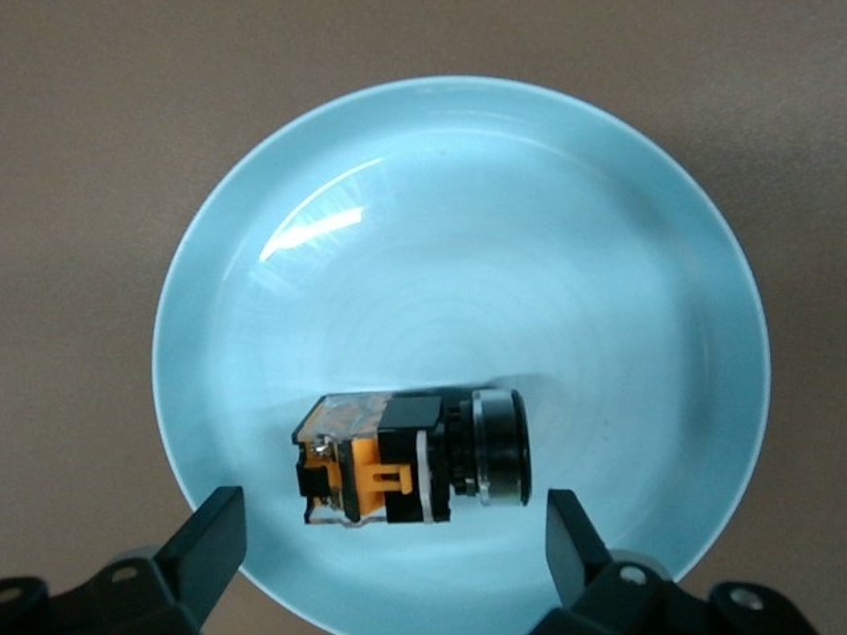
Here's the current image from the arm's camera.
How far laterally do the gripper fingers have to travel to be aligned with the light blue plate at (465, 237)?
Right by 2.2 cm.
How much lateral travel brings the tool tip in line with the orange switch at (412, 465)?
Right by 0.6 cm.
